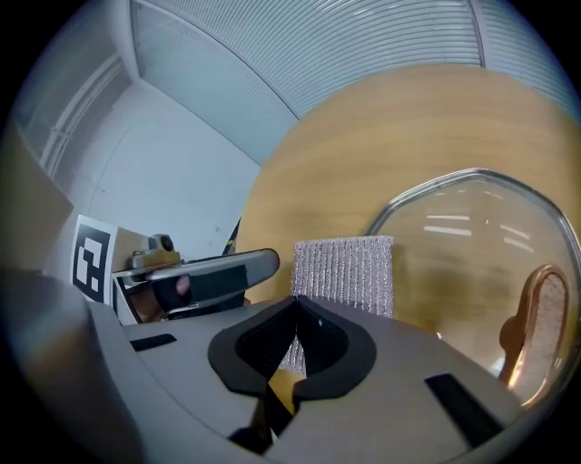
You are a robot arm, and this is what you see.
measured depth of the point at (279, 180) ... 343 millimetres.
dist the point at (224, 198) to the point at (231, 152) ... 597 millimetres.
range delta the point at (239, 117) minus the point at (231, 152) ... -519 millimetres.
